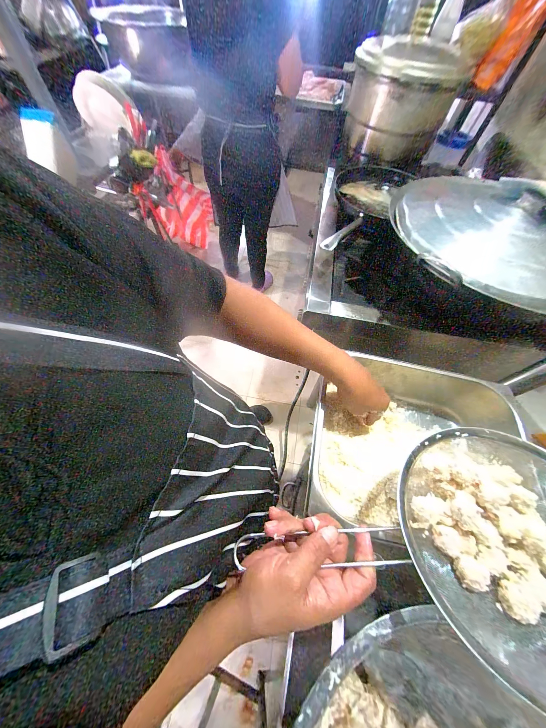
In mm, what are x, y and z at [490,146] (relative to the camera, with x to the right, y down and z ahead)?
(1035, -1039, 1113)

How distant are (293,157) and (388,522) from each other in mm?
1748

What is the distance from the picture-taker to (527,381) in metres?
0.56

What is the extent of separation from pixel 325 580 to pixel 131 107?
1763mm

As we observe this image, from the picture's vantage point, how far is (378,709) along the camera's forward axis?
257 millimetres

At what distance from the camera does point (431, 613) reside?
24.1cm

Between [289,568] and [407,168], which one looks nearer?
[289,568]

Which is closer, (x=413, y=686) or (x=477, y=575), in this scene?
(x=477, y=575)

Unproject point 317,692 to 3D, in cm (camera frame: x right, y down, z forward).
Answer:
(4.0, 29.4, 20.9)

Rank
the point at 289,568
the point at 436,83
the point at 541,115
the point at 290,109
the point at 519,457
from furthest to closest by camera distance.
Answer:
the point at 290,109
the point at 541,115
the point at 436,83
the point at 519,457
the point at 289,568

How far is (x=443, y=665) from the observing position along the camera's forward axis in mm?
298

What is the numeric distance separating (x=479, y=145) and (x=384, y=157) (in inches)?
26.38

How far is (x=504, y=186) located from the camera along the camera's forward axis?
564 millimetres

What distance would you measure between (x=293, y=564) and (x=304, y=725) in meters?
0.14

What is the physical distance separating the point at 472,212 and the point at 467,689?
87.7 centimetres

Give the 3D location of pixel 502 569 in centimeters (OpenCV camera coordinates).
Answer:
(22.0, 19.7, 22.5)

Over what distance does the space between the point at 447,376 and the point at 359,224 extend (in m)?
0.58

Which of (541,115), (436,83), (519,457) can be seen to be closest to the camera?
(519,457)

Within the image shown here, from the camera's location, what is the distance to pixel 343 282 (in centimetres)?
71.1

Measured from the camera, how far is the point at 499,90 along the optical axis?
3.630ft

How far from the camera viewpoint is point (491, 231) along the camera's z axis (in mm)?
545

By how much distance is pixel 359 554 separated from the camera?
21.6 centimetres
